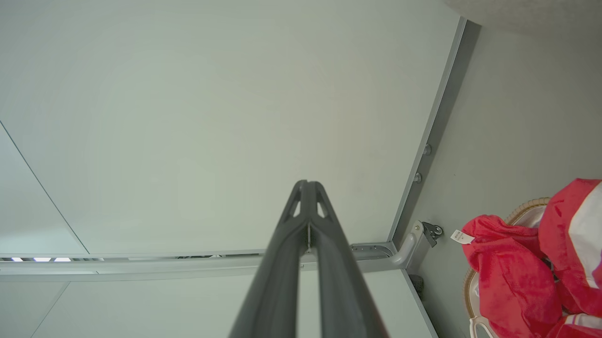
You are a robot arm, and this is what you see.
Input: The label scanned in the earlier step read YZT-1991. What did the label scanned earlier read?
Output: The label read YZT-1991.
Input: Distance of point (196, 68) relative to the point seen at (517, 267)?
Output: about 28.0 inches
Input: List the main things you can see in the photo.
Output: There is a grey gripper, pale panels, a metal bar, a basket, and red and white fabric.
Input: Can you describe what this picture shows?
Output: A dark grey gripper points toward pale, plain panels with a metal bar running along them, and red and white cloth sits in a basket at the lower right.
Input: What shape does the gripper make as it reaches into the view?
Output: It has a narrow, tapering shape, like an upside-down V.
